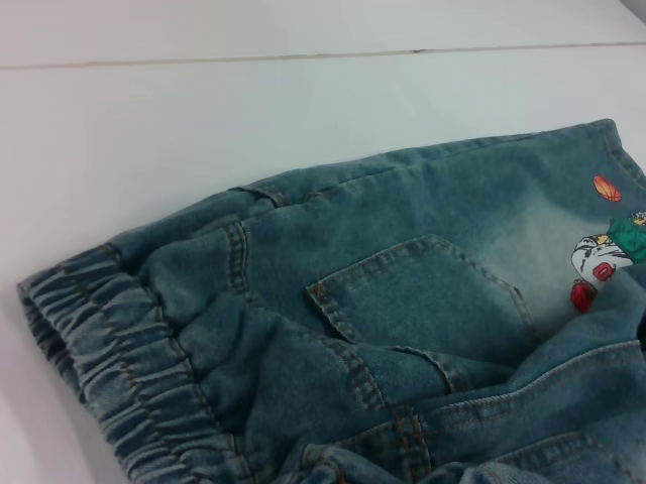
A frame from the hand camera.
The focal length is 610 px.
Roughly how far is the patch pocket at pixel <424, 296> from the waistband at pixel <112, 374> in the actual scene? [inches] It comes to 7.1 inches.
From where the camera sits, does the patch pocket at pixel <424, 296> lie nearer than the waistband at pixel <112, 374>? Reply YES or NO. NO.
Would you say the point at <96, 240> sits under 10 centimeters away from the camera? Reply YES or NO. NO.
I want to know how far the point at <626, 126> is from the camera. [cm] Estimated at 60.4 centimeters.
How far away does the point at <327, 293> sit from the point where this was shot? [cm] Maybe 31.9 centimeters.
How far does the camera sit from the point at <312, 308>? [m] Roughly 0.311 meters from the viewpoint.
